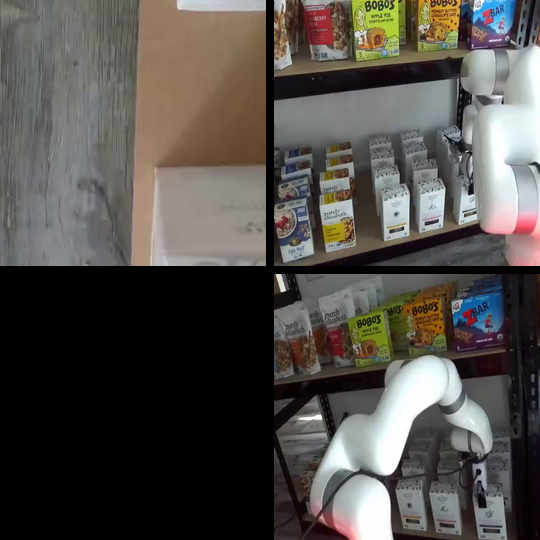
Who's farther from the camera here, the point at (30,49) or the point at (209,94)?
The point at (30,49)
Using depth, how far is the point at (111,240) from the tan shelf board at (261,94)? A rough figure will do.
5 inches
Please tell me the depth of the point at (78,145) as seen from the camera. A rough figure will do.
15 inches
